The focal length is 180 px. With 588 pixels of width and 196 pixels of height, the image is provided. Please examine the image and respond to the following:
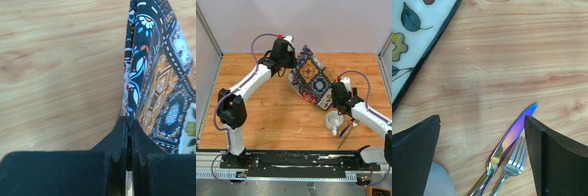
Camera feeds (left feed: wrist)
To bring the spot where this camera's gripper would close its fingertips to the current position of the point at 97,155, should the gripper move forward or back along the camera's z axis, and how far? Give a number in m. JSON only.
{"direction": "back", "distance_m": 0.112}

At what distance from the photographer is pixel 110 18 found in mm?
377

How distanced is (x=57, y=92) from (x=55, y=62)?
0.057 meters

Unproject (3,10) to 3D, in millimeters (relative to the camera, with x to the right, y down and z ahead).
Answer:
(-164, -155, 347)

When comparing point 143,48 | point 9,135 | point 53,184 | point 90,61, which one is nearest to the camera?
point 53,184

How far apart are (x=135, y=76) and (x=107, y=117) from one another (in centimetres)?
23.4

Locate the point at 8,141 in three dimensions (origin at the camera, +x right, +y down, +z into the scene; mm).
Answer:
(-146, 73, 323)

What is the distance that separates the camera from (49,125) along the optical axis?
336 millimetres

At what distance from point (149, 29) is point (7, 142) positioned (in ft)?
0.976

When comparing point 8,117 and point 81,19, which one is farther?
point 81,19

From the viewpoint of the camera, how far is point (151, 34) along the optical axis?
0.432ft

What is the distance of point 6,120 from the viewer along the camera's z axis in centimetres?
32.7

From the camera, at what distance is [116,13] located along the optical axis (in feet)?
1.248

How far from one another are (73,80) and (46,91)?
52 mm

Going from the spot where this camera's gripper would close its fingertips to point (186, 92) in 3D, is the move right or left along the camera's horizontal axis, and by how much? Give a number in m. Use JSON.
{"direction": "right", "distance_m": 0.105}

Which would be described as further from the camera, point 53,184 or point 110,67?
point 110,67

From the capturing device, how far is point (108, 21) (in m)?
0.375

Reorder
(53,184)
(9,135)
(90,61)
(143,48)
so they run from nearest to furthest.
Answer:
(53,184) → (143,48) → (9,135) → (90,61)

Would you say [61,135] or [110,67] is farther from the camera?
[110,67]

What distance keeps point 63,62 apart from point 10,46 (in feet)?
0.300

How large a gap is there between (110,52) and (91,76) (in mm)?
66

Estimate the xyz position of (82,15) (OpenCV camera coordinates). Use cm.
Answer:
(-2.9, -16.8, 36.8)

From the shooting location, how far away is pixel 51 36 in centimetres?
35.4

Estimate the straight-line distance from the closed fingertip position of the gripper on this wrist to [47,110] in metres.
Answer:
0.224

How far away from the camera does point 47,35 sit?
354mm

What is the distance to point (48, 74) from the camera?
34.6cm

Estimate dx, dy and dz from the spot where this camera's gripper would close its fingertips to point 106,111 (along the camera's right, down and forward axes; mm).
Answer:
(-9, 7, 207)
